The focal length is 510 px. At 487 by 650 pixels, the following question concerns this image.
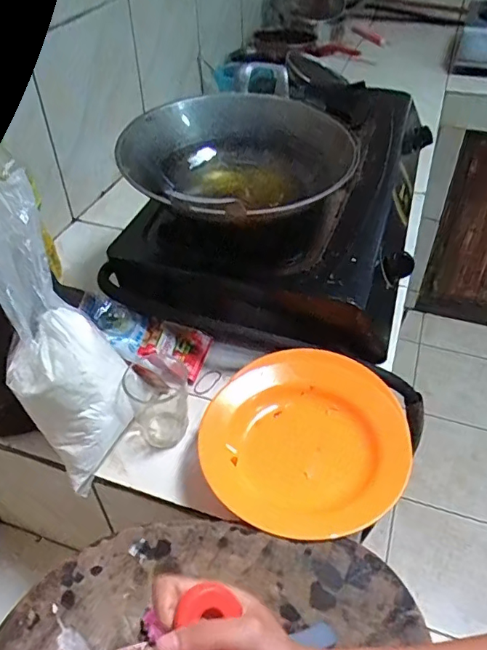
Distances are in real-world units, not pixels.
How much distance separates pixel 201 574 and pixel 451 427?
1.231 meters

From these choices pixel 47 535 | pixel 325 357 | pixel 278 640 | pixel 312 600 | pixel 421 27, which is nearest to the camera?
pixel 278 640

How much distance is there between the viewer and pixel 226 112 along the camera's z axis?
72.4cm

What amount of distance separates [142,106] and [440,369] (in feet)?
3.910

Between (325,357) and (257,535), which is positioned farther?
(325,357)

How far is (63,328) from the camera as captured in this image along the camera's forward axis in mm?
522

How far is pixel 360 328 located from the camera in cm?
61.0

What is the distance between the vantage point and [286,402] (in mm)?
589

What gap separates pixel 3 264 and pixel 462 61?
1327 millimetres

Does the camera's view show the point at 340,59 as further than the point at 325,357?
Yes

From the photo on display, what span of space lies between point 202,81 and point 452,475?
1194 mm

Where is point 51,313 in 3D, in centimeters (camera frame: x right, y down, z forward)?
(-19.6, -1.2, 52.6)

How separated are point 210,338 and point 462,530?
993 mm

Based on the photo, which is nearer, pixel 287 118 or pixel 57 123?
pixel 287 118

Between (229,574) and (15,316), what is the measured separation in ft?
1.045

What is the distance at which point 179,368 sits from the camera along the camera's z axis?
64.4 cm

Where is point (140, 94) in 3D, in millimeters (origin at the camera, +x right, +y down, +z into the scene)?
(-204, -457, 1016)

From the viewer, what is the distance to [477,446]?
144.5 cm

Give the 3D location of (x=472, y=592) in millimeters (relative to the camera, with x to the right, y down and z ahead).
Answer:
(532, 623, 1194)

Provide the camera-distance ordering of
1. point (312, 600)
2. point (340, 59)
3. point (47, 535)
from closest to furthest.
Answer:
point (312, 600), point (47, 535), point (340, 59)

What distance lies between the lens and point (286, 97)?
0.723 metres

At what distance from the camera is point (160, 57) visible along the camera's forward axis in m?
1.041

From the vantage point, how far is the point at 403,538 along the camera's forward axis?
1.271 metres
